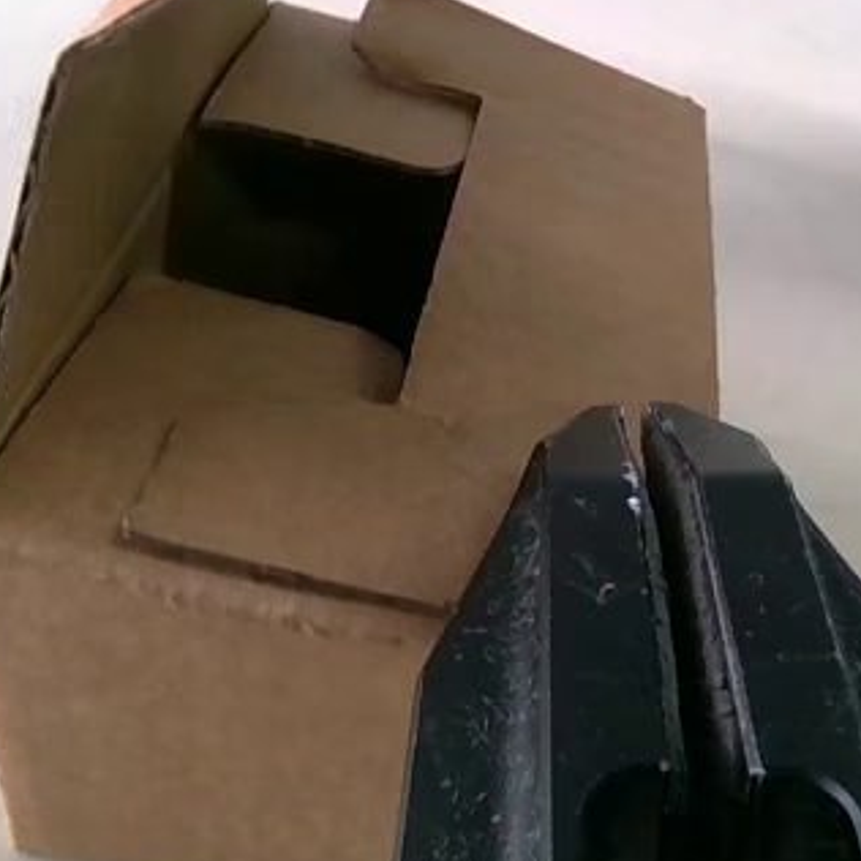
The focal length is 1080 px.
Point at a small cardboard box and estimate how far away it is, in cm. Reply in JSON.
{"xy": [254, 581], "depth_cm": 8.8}
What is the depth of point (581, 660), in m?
0.061
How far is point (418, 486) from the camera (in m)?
0.095
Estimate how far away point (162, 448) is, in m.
0.094
